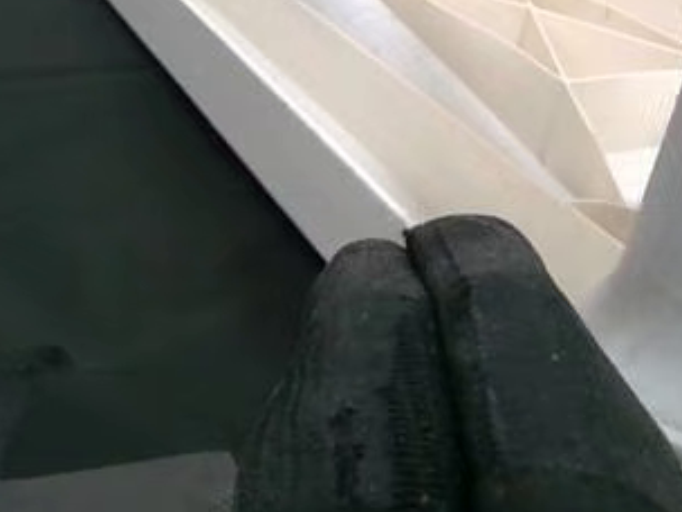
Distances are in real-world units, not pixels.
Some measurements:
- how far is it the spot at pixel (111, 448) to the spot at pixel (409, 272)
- 150 millimetres.
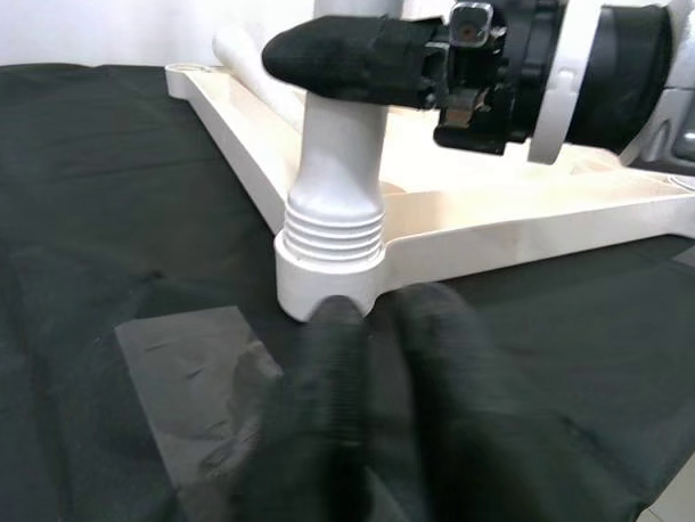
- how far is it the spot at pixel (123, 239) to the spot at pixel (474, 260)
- 221 millimetres.
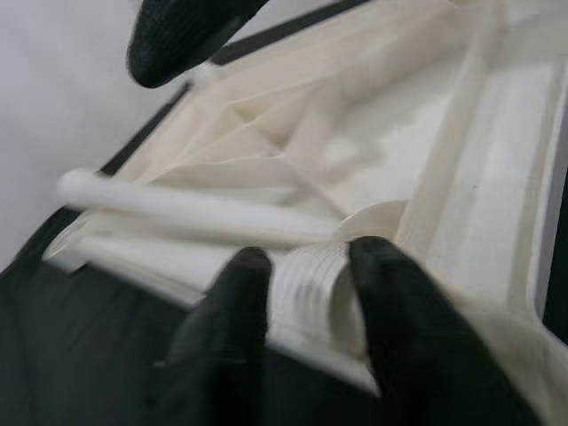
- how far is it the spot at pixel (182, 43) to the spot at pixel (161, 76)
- 13 millimetres.
